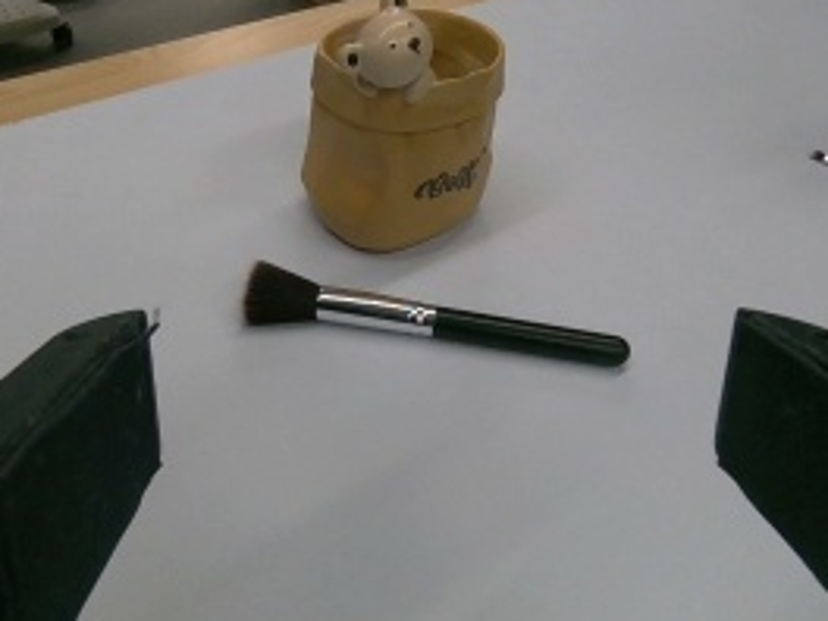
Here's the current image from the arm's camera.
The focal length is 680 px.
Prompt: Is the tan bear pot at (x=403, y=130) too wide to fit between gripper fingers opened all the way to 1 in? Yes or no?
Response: Yes.

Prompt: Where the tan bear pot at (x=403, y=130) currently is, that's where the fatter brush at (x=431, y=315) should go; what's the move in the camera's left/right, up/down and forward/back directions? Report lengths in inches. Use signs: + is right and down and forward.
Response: [-0.4, -2.8, -0.1]

